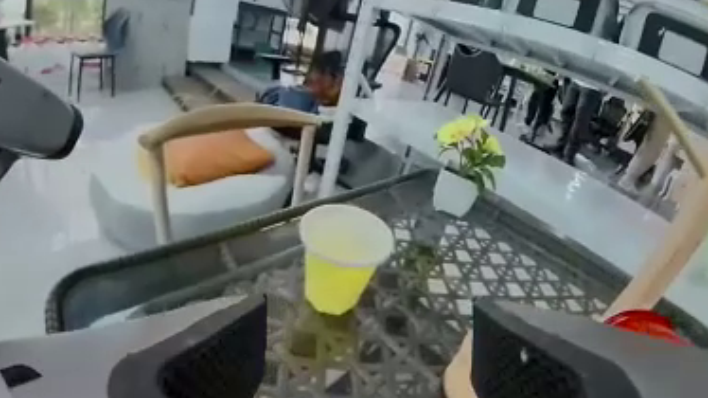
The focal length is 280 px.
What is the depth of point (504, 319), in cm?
6.8
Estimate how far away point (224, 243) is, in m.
0.28
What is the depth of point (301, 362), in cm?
19.4
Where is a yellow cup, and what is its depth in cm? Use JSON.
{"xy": [343, 241], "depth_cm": 21.7}
